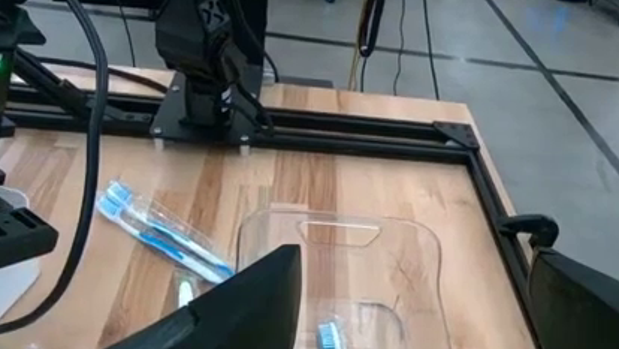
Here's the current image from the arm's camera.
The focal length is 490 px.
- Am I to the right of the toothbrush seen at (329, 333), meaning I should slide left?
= yep
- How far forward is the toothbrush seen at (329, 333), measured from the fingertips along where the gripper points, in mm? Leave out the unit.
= 274
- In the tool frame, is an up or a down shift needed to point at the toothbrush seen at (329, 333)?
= down
